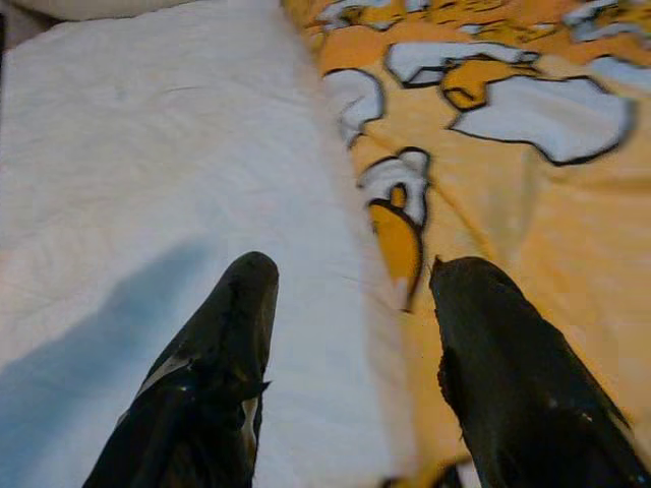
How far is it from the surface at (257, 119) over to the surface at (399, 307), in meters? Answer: Roughly 0.323 m
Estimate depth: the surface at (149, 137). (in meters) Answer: Roughly 0.507 m
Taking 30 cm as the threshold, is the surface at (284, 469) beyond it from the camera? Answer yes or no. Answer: No
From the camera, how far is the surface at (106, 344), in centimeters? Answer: Roughly 28.2 cm
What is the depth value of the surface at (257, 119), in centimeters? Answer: Roughly 48.7 cm
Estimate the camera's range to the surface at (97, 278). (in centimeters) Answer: Roughly 33.2 cm
